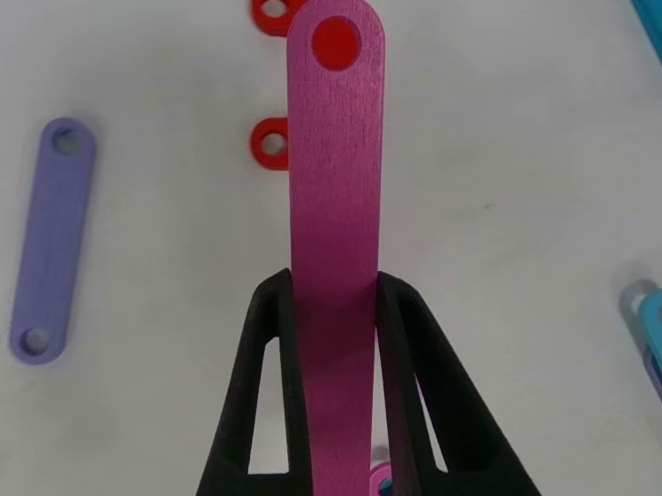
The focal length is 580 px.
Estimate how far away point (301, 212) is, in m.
0.12
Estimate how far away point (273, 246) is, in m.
0.22
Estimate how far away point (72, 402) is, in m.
0.21
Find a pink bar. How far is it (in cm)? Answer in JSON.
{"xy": [336, 221], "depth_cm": 11.5}
